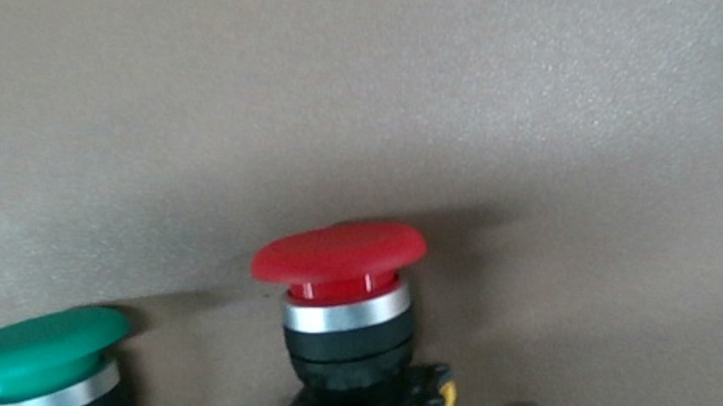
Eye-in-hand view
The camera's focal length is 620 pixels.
Input: A curtain drawn across the picture starting from the right side would cover which first, the red cap seen at x=336, y=255 or the green button seen at x=35, y=386?
Output: the red cap
Input: Tap the green button seen at x=35, y=386 on its right side, camera view. Does the green button seen at x=35, y=386 end up farther or closer, relative to the red cap seen at x=336, y=255?
Output: farther
